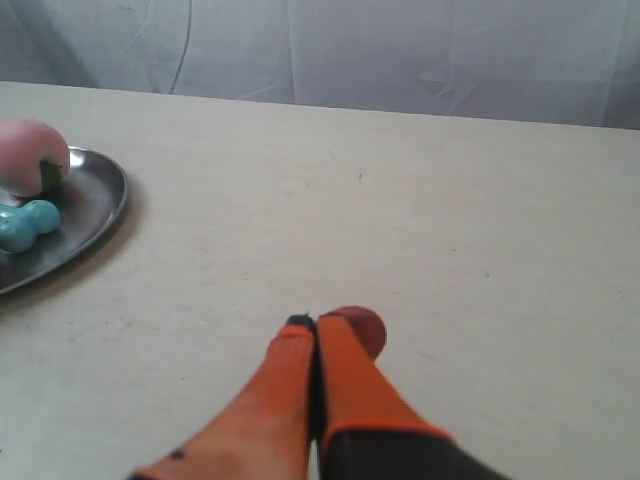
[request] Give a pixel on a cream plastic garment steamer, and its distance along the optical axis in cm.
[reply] not found
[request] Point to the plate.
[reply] (97, 196)
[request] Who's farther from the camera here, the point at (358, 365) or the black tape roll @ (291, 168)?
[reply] not in the image
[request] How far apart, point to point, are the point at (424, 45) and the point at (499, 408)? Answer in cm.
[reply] 55.4 cm
